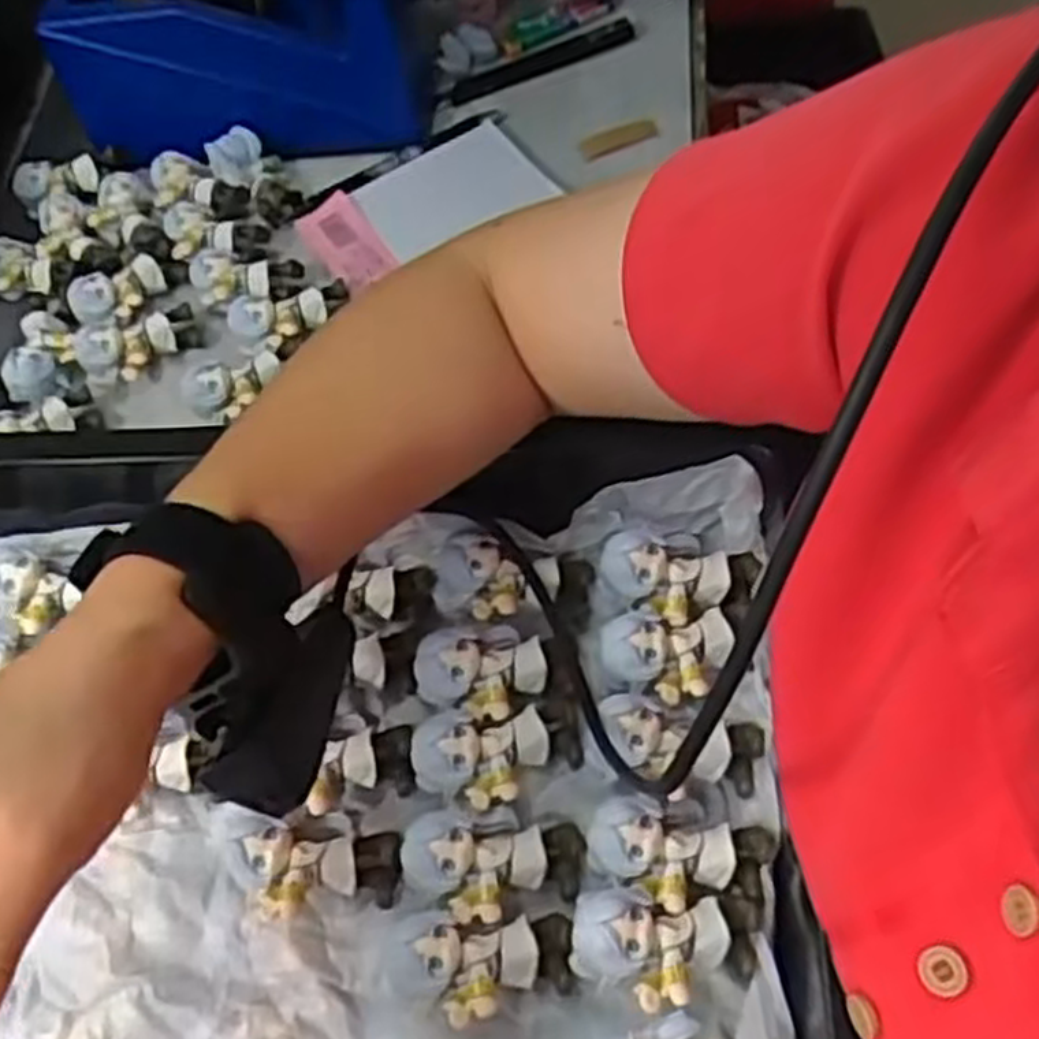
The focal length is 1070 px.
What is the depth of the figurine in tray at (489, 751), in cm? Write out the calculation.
Edge pixels: (409, 753), (553, 753)
Real size ≈ 5.2 cm
Apparent size = 553 - 409 = 144 px
Depth = focal length * real size / apparent size = 1070 * 5.2 / 144 = 38.6 cm
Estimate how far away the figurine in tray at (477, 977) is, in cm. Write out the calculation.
Edge pixels: (383, 977), (573, 982)
Real size ≈ 6.3 cm
Apparent size = sqrt((573 - 383)^2 + (982 - 977)^2) = 190 px
Depth = focal length * real size / apparent size = 1070 * 6.3 / 190 = 35.5 cm
